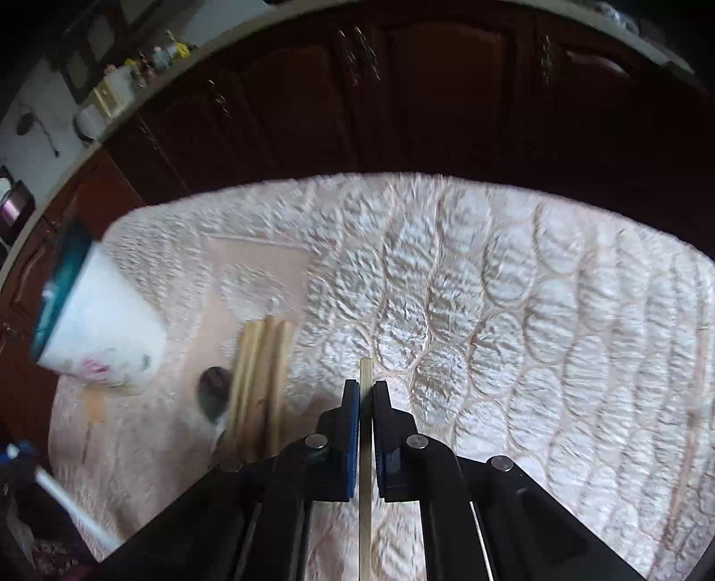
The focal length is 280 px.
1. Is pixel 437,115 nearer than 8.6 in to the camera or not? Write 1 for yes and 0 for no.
0
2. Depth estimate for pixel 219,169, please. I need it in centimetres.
The depth is 78.6 cm.
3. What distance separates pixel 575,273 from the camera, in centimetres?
About 11.5 cm.
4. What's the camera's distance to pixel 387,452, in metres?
Around 0.076 m.
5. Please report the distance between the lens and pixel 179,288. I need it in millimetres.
I'd say 220 mm.
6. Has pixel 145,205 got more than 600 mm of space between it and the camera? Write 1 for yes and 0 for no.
1
